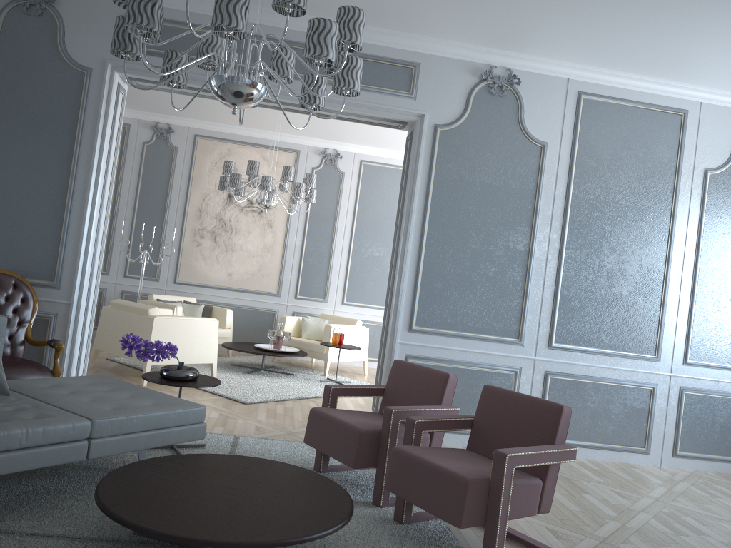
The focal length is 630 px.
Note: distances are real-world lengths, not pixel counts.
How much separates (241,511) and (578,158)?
3.48 meters

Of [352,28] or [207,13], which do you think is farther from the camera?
[207,13]

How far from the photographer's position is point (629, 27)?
378cm

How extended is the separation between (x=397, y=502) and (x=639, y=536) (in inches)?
47.7

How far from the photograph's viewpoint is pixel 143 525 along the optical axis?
1.84 meters

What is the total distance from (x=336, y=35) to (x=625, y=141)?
302 centimetres

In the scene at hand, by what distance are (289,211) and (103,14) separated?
3939 mm

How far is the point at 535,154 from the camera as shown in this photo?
4464mm

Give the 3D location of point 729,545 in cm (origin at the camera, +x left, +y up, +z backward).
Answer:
(-175, -136, -304)

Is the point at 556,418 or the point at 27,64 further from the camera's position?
the point at 27,64

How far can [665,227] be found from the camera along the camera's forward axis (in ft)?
15.0

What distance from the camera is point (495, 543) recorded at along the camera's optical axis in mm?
2327

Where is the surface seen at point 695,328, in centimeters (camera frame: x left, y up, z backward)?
(-239, -48, -459)

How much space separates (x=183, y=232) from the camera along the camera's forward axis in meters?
7.69

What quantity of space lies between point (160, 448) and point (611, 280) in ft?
10.4

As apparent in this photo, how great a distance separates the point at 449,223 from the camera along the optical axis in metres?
4.38

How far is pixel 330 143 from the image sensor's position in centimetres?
791

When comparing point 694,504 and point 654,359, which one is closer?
point 694,504

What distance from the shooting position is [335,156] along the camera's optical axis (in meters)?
7.95

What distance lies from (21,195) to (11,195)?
2.4 inches

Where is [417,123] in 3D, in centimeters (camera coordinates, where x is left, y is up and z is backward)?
(-36, 97, -438)

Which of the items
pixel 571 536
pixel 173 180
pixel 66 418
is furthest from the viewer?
pixel 173 180

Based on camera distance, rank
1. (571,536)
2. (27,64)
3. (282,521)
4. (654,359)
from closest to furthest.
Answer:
(282,521) < (571,536) < (27,64) < (654,359)
